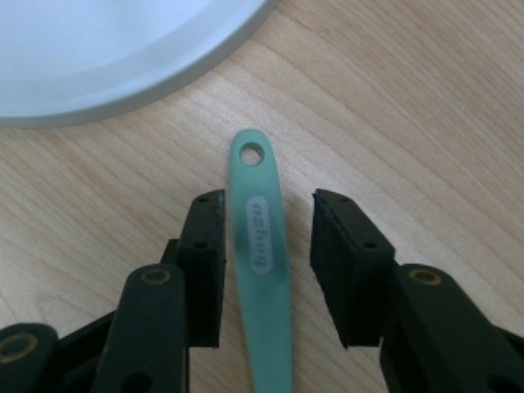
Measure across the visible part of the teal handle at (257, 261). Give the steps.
True size ≈ 1.7 cm
Edges: (234, 264), (288, 258)
Size in the image = sqrt((288 - 234)^2 + (264 - 258)^2) = 54 px
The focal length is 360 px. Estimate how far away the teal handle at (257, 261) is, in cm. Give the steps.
Distance from the camera = focal length * true size / size in the image = 360 * 1.7 / 54 = 11.3 cm
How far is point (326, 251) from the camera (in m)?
0.085
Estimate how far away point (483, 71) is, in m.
0.125
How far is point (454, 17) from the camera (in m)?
0.126
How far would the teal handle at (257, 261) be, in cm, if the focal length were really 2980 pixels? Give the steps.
Distance from the camera = focal length * true size / size in the image = 2980 * 1.7 / 54 = 93.8 cm
